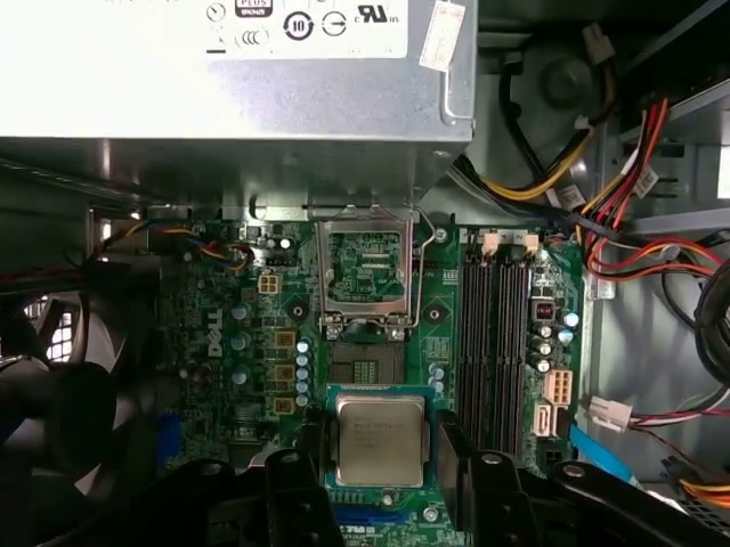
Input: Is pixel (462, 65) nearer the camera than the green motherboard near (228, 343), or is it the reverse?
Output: Pixel (462, 65) is nearer the lens.
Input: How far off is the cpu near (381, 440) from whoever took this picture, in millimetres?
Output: It's about 155 mm away.
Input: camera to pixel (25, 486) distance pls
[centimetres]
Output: The depth is 13.9 cm.
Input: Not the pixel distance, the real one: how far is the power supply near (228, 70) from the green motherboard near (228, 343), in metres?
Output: Around 0.178 m, point to point.
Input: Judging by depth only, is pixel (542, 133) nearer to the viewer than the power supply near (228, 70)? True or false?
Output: false
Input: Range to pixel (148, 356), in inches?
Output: 8.0 in, roughly.
